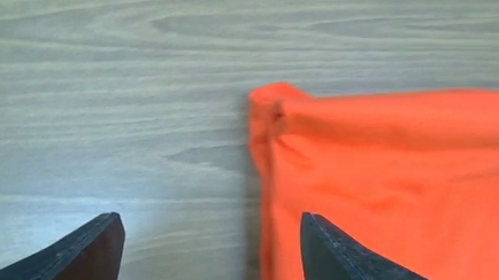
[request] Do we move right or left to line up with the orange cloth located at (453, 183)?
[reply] Right
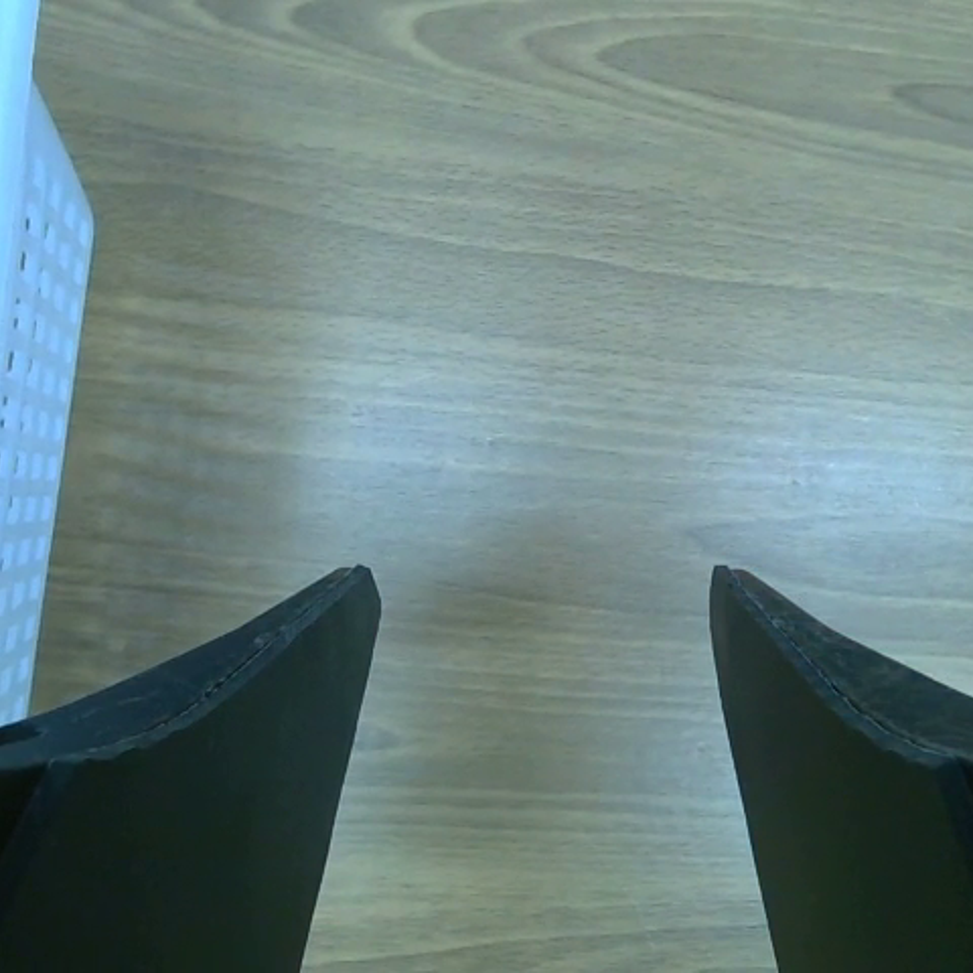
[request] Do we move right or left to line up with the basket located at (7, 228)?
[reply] Left
